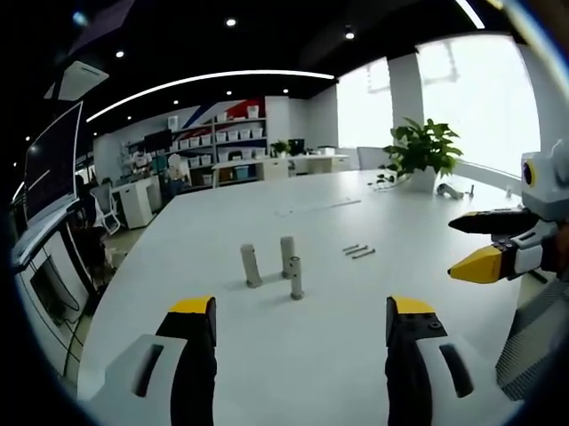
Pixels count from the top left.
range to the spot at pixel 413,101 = 2.03 metres
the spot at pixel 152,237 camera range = 0.43 metres
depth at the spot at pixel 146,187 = 2.66 metres
